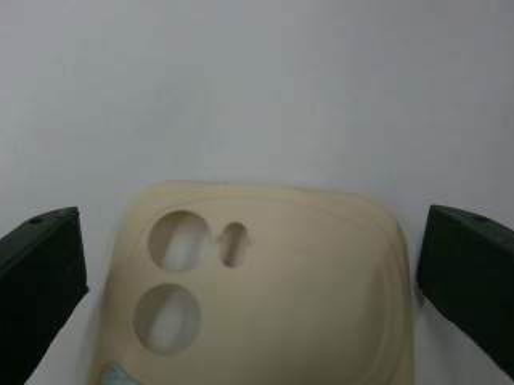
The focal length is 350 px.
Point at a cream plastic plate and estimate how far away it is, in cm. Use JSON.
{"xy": [257, 297], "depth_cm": 8.2}
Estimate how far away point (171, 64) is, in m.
0.13
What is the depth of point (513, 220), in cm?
9.7
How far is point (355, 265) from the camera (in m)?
0.08
